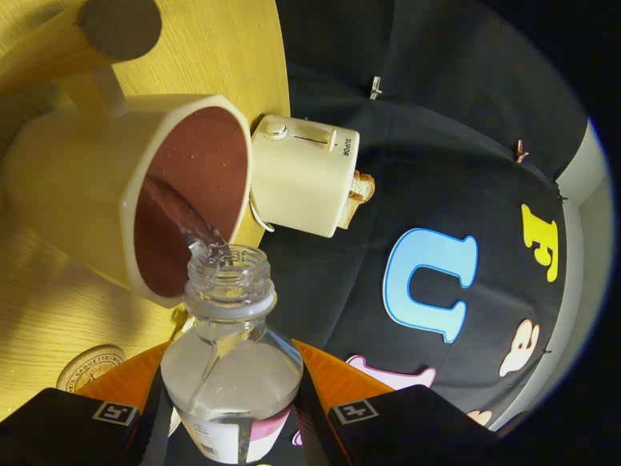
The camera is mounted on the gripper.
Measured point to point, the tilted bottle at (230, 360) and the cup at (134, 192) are 82 millimetres apart.
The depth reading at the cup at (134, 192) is 43 millimetres.
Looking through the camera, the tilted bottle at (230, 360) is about 89 millimetres away.
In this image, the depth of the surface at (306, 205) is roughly 401 millimetres.
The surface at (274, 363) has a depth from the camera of 96 millimetres.
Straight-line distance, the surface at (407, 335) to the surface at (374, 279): 190 millimetres.
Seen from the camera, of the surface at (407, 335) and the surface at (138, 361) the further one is the surface at (407, 335).
